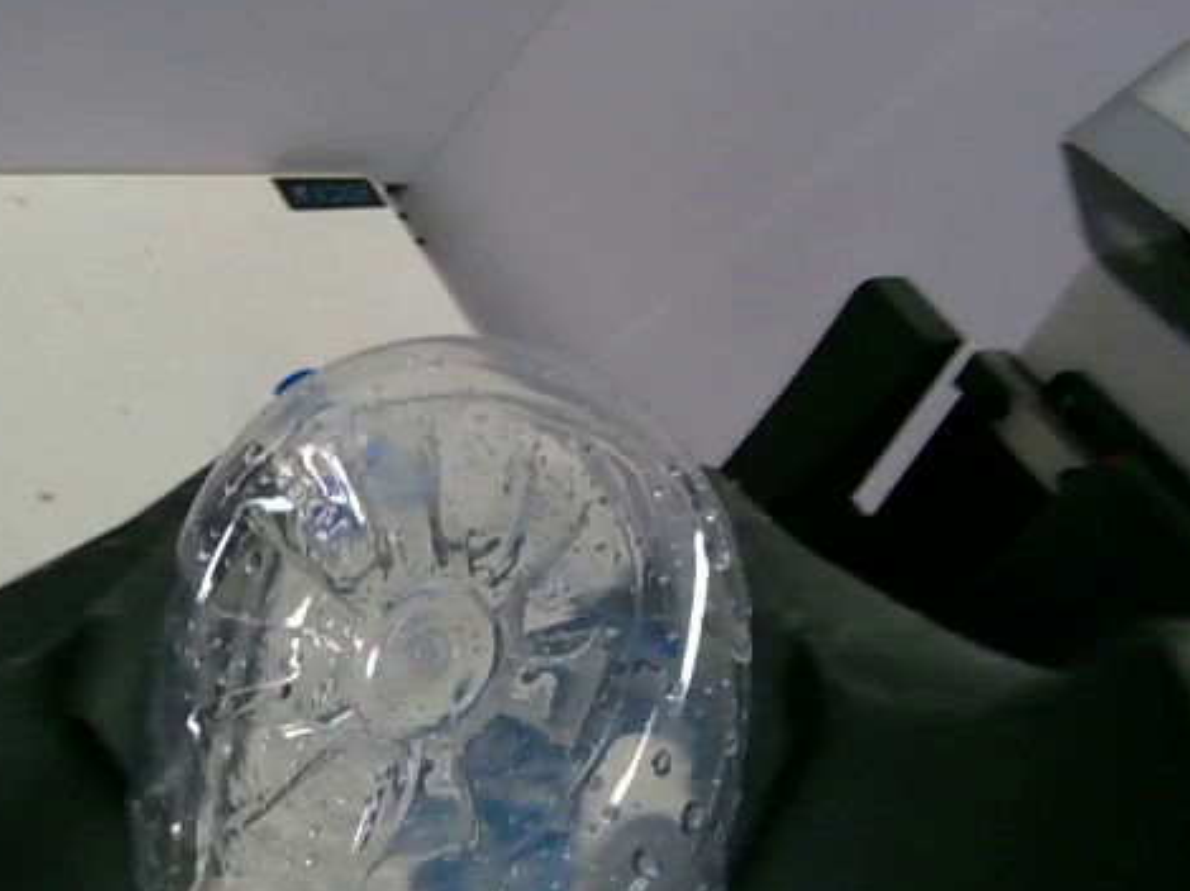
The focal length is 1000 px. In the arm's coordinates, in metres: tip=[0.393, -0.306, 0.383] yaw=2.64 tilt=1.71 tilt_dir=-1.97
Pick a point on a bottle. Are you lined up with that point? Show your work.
Bottle: pixel (454, 694)
Where the gripper would land if lowered vertically: below the picture
Gap right in the picture ≈ -0.012 m
Gap up in the picture ≈ -0.050 m, after correcting for the viewing angle (in raw pixels, the point is above the landing spot)
Picture right, in the arm's axes = (cos(yaw), sin(yaw)) = (cos(2.64), sin(2.64)) = (-0.877, 0.481)
Picture up, in the arm's axes = (-sin(yaw), cos(yaw)) = (-0.481, -0.877)
Move = gap right · picture right + gap up · picture up = -0.012 · (-0.877, 0.481) + (-0.050) · (-0.481, -0.877) = (0.035, 0.038) m
Target = tip + move = (0.393, -0.306) + (0.035, 0.038) = (0.428, -0.268) m
Distance to move = √(0.035² + 0.038²) = 0.052 m
Lined up (within 0.02 m)? 0.052 ≥ 0.02, so no
